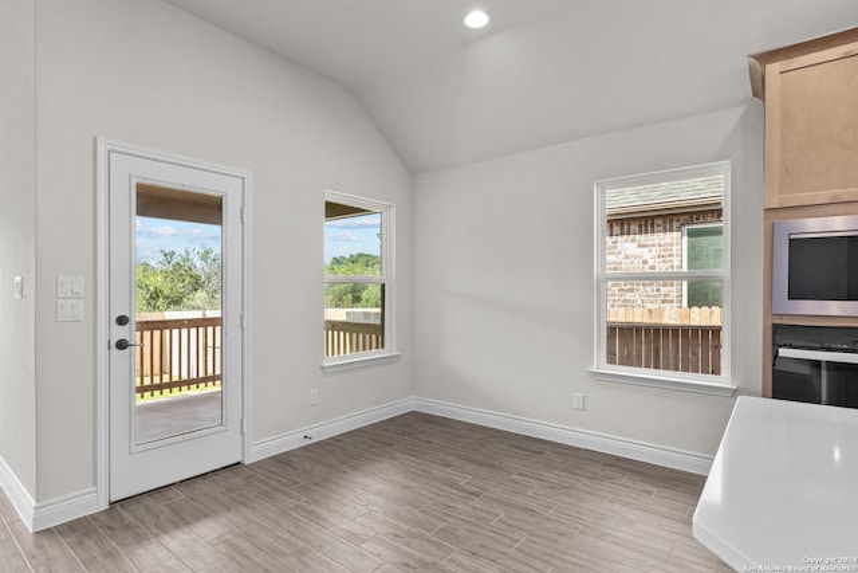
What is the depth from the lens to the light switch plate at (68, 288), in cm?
253.3
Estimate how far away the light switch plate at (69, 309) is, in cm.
253.1
